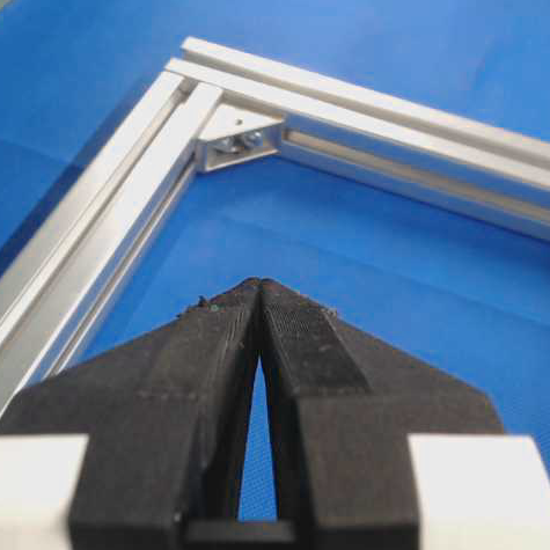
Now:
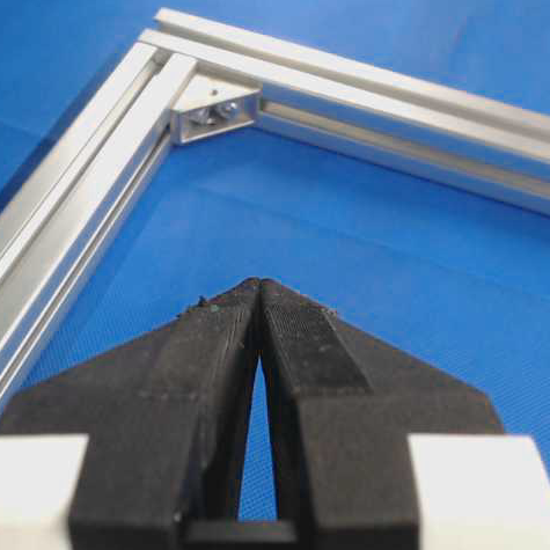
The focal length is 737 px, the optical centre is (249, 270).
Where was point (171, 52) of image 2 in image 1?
[197, 81]
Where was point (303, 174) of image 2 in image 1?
[324, 202]
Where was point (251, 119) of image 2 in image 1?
[275, 149]
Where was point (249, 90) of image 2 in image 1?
[273, 121]
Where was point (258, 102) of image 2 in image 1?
[282, 132]
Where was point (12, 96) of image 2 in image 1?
[39, 123]
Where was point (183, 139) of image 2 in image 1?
[208, 167]
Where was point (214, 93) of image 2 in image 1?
[239, 122]
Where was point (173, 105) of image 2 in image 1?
[199, 134]
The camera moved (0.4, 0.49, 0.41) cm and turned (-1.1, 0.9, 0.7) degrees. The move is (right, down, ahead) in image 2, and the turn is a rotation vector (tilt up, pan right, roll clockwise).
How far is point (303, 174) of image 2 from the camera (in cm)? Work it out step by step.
Match in image 1: (324, 202)
Lens distortion: small
Corrected for the turn = (324, 202) rotated by (1.1, -0.9, -0.7) degrees = (312, 187)
Disparity in y = 187 - 174 = 13 px
Pixels from centre = 187 - 270 = -83 px
Depth = (focal length * move down - pixels from centre * move ahead) / disparity = (737 * 0.49 - (-83) * 0.41) / 13 = (361.13 - (-34.03)) / 13 = 395.16 / 13 = 30.4 cm
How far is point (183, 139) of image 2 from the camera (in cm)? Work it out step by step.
Match in image 1: (208, 167)
Lens distortion: small
Corrected for the turn = (208, 167) rotated by (1.1, -0.9, -0.7) degrees = (195, 153)
Disparity in y = 153 - 139 = 14 px
Pixels from centre = 153 - 270 = -117 px
Depth = (focal length * move down - pixels from centre * move ahead) / disparity = (737 * 0.49 - (-117) * 0.41) / 14 = (361.13 - (-47.97)) / 14 = 409.1 / 14 = 29.2 cm
